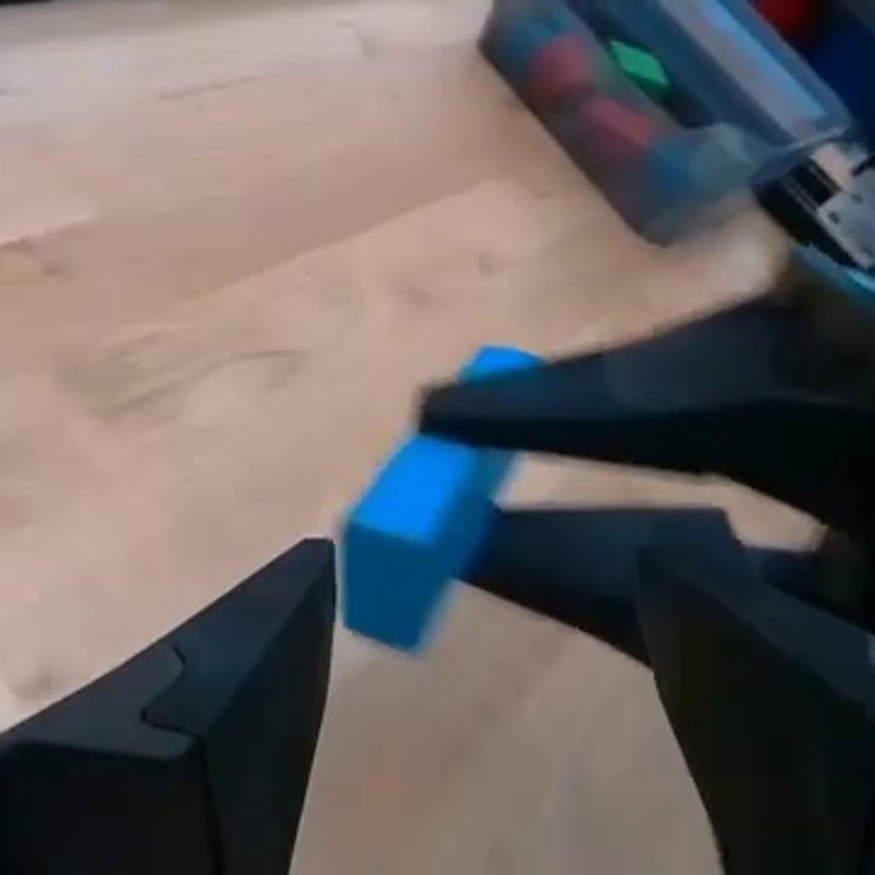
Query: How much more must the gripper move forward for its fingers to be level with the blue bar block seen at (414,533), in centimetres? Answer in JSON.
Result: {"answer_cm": 1.0}
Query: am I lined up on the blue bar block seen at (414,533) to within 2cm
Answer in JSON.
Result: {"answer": true}
